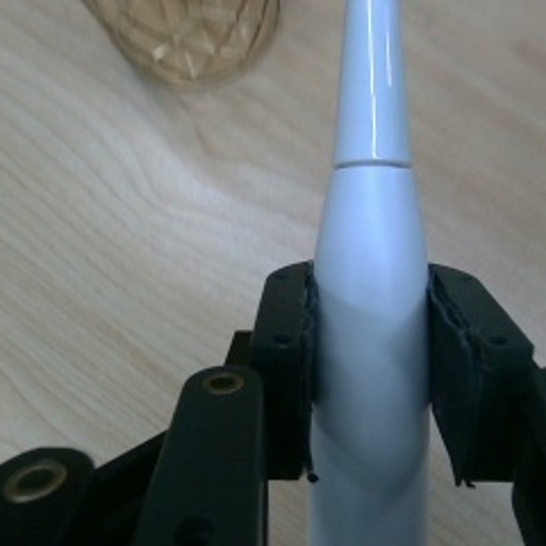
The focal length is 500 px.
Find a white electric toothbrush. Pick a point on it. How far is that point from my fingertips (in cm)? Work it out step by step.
Where the fingertips would meet: at (363, 301), depth: about 11.2 cm
White electric toothbrush: at (369, 417), depth: about 9.2 cm
Ahead = object depth - fingertip depth = 9.2 - 11.2 = -2.0 cm
Right of the fingertips: about 0.0 cm
Down from the fingertips: about 2.0 cm
Straight-line distance = sqrt(ahead^2 + right^2 + down^2) = sqrt((-2.0)^2 + 0.0^2 + 2.0^2) = 2.8 cm
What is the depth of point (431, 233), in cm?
17.7
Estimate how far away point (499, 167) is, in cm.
18.1
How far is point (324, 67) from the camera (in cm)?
19.5
